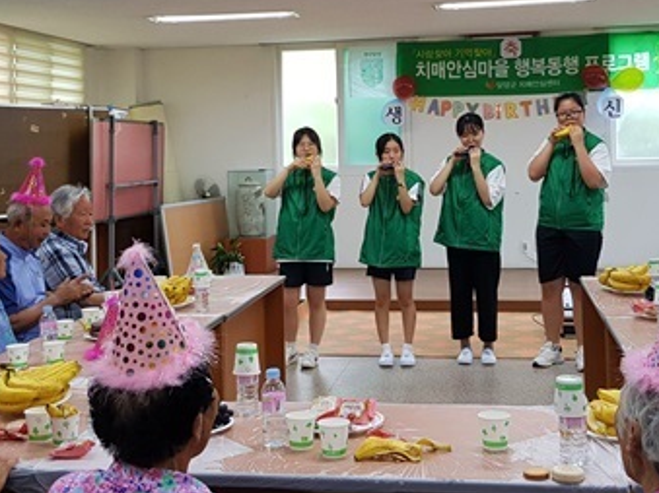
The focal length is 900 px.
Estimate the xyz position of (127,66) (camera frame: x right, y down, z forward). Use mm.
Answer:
(-2053, -1831, 9257)

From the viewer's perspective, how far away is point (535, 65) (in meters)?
8.45

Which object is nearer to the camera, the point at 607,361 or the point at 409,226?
the point at 607,361

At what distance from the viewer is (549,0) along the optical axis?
6.74 m

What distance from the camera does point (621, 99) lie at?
8.40 meters

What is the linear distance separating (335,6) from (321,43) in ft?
7.06

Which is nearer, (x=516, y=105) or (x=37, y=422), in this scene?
(x=37, y=422)

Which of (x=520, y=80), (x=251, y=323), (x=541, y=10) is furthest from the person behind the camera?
(x=520, y=80)

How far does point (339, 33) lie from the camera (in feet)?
27.5

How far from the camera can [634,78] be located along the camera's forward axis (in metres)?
8.18

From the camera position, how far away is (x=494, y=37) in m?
8.49

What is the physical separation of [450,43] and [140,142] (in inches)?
122

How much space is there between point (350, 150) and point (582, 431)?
7310mm

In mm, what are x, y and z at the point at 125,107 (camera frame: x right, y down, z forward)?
(-2067, -1411, 9231)

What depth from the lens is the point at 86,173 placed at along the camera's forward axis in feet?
25.8

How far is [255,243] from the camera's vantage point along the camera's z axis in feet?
29.6

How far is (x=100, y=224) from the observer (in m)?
7.78

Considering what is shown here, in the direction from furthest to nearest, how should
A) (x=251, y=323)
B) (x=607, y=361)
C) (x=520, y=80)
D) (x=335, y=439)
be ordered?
(x=520, y=80) → (x=251, y=323) → (x=607, y=361) → (x=335, y=439)

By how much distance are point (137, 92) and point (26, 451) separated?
7672 mm

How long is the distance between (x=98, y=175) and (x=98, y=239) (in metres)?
0.55

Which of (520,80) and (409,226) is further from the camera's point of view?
(520,80)

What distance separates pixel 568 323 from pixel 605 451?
4.79 metres

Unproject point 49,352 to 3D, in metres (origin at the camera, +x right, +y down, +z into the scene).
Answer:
(-0.90, 0.34, 2.94)
